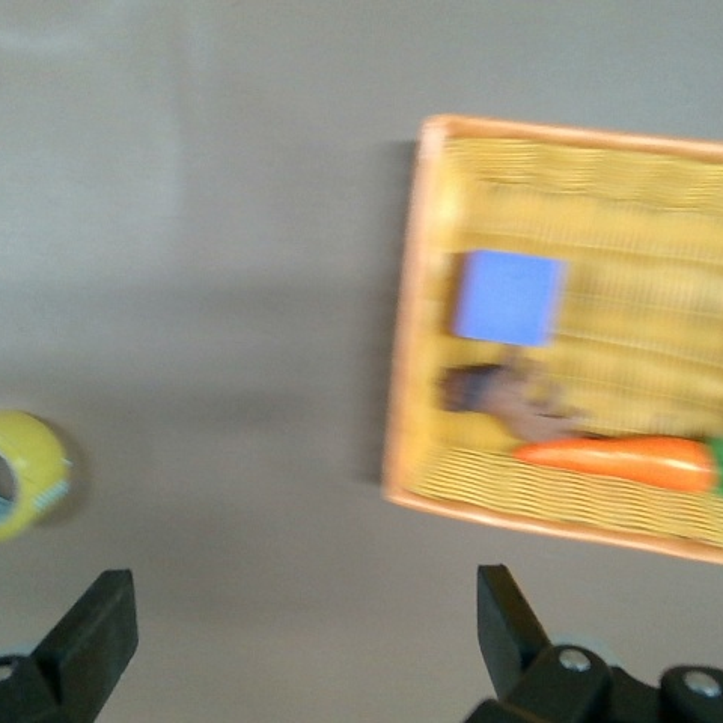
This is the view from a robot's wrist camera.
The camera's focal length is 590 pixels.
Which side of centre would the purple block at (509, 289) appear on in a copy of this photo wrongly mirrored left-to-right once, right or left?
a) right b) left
b
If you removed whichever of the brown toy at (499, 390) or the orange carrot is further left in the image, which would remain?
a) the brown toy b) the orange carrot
b
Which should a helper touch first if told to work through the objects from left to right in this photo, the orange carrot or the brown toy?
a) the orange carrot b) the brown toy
b
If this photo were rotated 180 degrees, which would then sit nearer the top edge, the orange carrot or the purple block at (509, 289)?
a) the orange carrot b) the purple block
a
